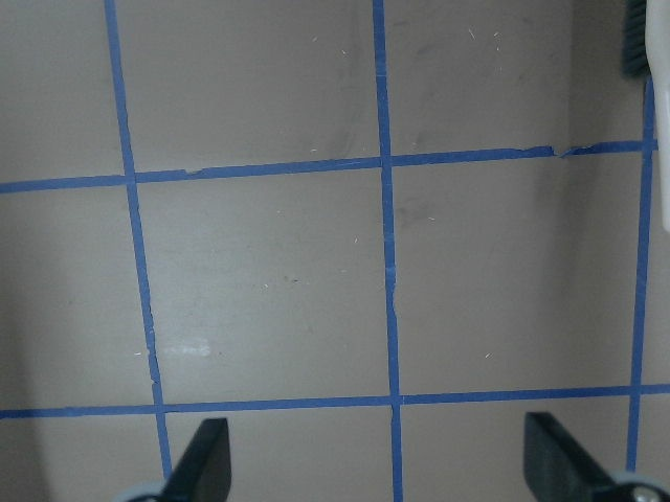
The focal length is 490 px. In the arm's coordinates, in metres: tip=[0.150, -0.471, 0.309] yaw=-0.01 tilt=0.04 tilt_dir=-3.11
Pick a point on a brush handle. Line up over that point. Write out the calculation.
Brush handle: pixel (652, 41)
Spot straight below the gripper: (364, 277)
Gap right in the picture ≈ 0.230 m
Gap up in the picture ≈ 0.194 m
Picture right, in the arm's axes = (cos(yaw), sin(yaw)) = (cos(-0.01), sin(-0.01)) = (1.000, -0.010)
Picture up, in the arm's axes = (-sin(yaw), cos(yaw)) = (0.010, 1.000)
Move = gap right × picture right + gap up × picture up = 0.230 × (1.000, -0.010) + 0.194 × (0.010, 1.000) = (0.232, 0.192) m
Target = tip + move = (0.150, -0.471) + (0.232, 0.192) = (0.382, -0.279) m
Length of the move = √(0.232² + 0.192²) = 0.301 m
Lined up to begin with (within 0.02 m)? 0.301 ≥ 0.02, so no
